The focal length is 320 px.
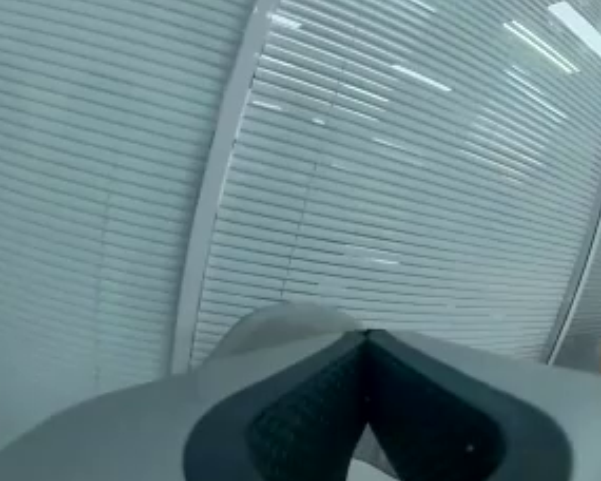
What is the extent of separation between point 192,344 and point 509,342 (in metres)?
0.795

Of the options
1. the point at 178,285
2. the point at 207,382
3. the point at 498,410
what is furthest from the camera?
the point at 178,285

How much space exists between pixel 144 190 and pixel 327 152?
0.317 metres

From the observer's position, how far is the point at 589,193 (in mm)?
714

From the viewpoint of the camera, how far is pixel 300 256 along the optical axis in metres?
0.588

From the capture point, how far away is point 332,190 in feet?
1.862

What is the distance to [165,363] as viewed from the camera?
1.931ft

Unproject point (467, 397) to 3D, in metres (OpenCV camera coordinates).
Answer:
(0.036, 0.038, 0.065)

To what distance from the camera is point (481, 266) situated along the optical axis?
2.238ft

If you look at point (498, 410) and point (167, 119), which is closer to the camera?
point (498, 410)

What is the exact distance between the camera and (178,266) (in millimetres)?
550

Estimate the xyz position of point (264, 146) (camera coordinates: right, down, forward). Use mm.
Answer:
(-64, -157, 527)

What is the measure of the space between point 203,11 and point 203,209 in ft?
1.085

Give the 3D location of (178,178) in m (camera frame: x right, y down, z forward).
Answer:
(-0.202, -0.097, 0.511)

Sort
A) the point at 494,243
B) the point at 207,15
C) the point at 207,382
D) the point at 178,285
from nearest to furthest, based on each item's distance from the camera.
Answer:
the point at 207,382 → the point at 207,15 → the point at 178,285 → the point at 494,243

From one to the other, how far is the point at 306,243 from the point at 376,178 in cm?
17.8

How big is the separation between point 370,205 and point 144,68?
461mm

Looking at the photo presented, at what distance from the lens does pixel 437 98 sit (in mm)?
553

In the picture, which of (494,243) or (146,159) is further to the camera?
(494,243)

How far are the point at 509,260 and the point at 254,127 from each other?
0.673 metres

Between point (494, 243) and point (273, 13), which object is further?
point (494, 243)

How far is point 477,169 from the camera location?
0.614m

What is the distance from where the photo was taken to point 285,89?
50.6 cm
